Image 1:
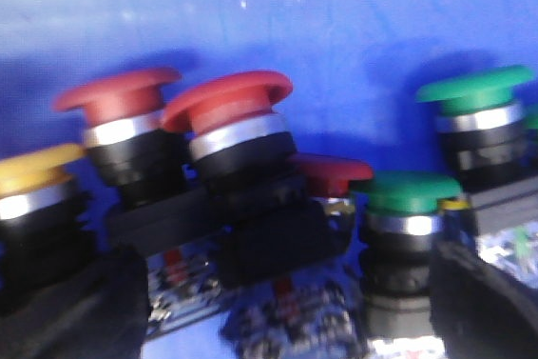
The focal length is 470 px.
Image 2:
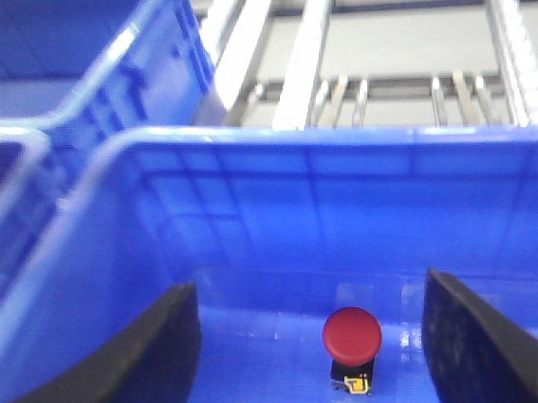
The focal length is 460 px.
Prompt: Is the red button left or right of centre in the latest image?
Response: right

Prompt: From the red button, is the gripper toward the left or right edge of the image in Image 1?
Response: right

